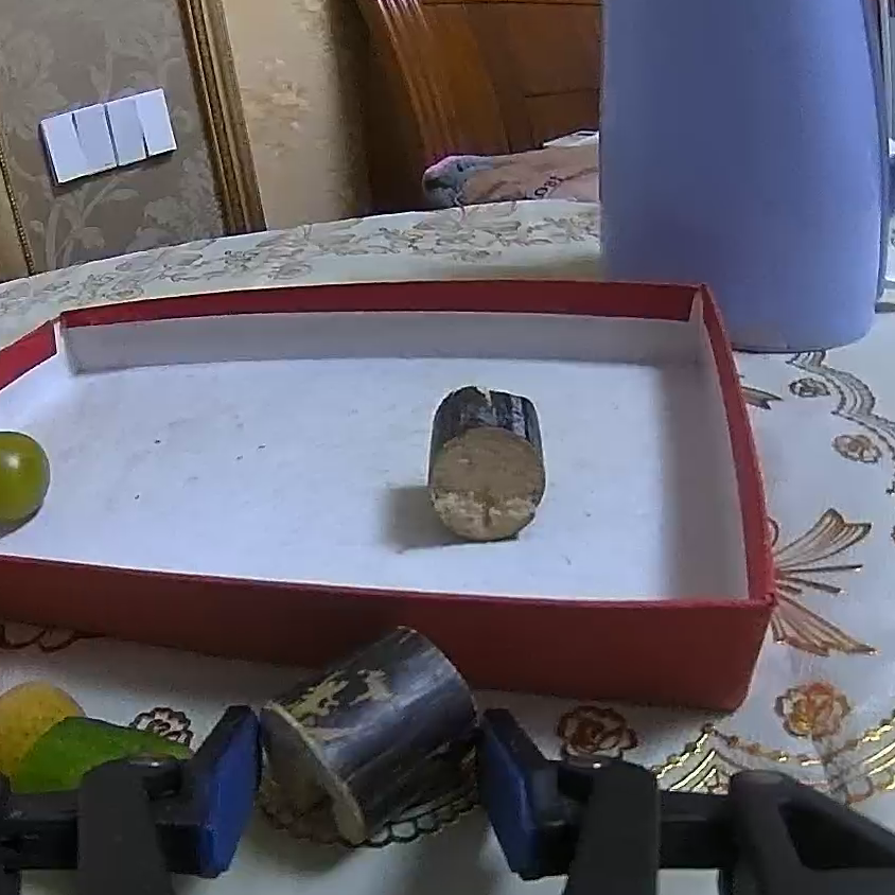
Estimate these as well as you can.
- After an up-down flip of the picture, where would the dark cut cylinder chunk at (486, 476) sit relative to the tall blue kettle at (751, 174): right or left?
- Left.
- After a top-bottom mirror of this image, would the tall blue kettle at (751, 174) sit in the right or left half?
- Right.
- Which border of the frame, right or left, lies furthest from the tray at (239, 446)?
- Right.
